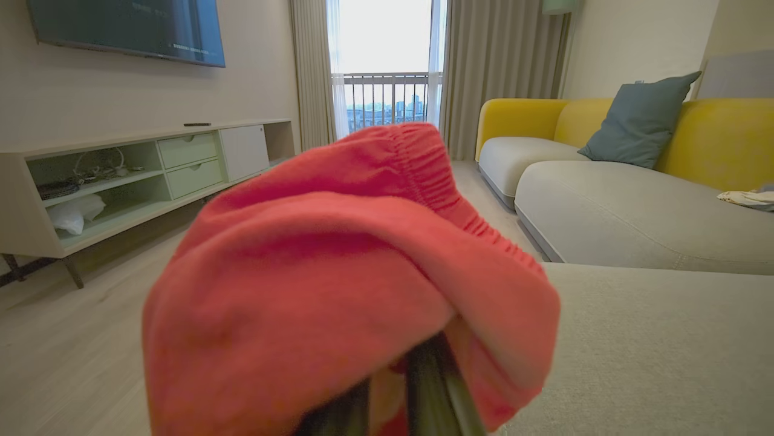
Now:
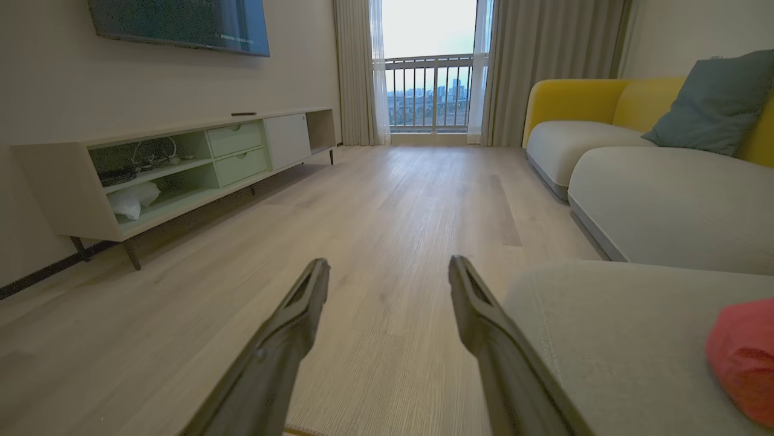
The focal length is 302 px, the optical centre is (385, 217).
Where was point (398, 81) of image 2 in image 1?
[357, 95]
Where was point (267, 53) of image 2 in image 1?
[222, 64]
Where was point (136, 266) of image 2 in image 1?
[79, 284]
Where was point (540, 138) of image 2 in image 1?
[490, 153]
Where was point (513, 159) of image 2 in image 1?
[467, 172]
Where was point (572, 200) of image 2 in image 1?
[518, 209]
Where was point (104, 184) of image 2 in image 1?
[43, 197]
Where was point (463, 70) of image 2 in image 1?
[419, 87]
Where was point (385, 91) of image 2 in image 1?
[344, 105]
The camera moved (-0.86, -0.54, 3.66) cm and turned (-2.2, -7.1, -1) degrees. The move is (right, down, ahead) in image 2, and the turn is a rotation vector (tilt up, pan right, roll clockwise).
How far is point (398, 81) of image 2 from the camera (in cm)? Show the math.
Match in image 1: (357, 95)
Lens distortion: small
Corrected for the turn = (357, 95) rotated by (2.2, 7.1, 1) degrees = (397, 82)
Shift in x = 397 − 398 = -1 px, too small to triangulate
Depth ≈ 361.9 cm
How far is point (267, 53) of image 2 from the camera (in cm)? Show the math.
Match in image 1: (222, 64)
Lens distortion: small
Corrected for the turn = (222, 64) rotated by (2.2, 7.1, 1) degrees = (267, 56)
Shift in y = 56 − 53 = 3 px, too small to triangulate
Depth ≈ 215.0 cm
